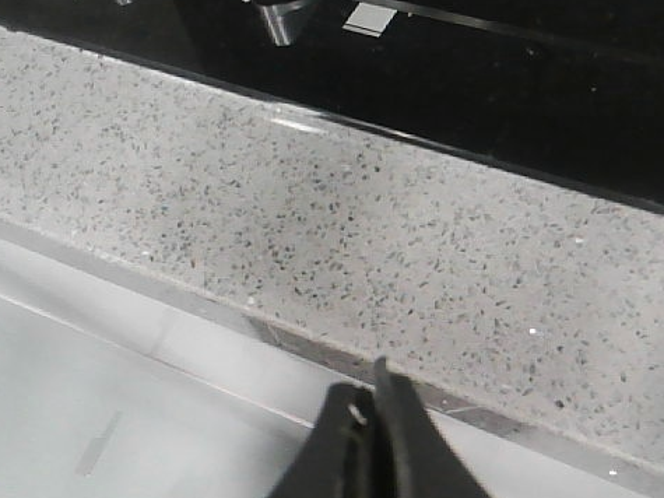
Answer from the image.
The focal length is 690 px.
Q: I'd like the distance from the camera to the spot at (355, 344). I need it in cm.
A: roughly 23.8 cm
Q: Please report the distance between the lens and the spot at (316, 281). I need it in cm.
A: roughly 25.0 cm
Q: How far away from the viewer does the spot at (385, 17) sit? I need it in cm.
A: roughly 29.5 cm
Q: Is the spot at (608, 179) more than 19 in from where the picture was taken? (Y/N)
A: N
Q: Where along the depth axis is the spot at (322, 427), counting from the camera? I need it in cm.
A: roughly 9.6 cm
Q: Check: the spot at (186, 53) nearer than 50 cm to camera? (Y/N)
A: Y
